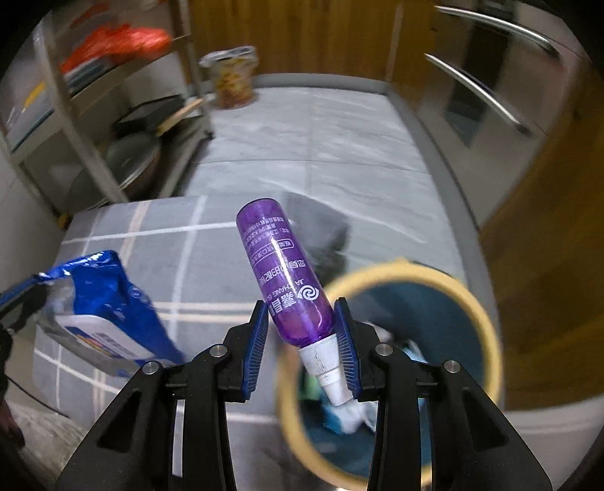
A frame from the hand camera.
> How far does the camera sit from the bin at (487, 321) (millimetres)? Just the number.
206
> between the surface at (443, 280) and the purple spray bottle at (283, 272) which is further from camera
surface at (443, 280)
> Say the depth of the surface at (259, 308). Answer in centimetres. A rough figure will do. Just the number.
11
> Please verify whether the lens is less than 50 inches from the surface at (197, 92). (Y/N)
Y
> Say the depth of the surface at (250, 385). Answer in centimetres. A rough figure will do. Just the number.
7
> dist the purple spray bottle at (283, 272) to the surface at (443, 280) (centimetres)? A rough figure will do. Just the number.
21
